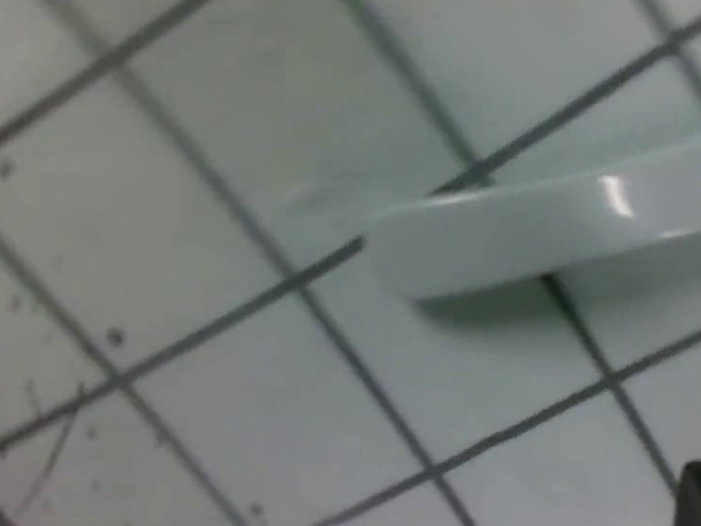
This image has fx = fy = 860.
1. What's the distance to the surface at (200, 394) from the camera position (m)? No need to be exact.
About 0.17m.
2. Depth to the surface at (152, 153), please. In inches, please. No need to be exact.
The depth is 6in.
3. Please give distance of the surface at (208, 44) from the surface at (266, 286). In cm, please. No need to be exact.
4cm or so.
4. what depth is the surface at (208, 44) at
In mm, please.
151mm, roughly.
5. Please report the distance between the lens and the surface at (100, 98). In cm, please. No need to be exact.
15cm from the camera.
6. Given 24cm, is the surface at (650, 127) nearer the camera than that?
Yep
